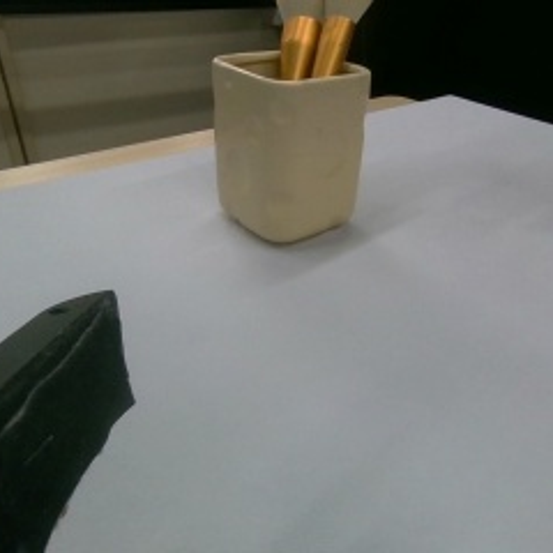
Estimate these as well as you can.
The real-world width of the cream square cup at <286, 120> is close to 9.7 centimeters.
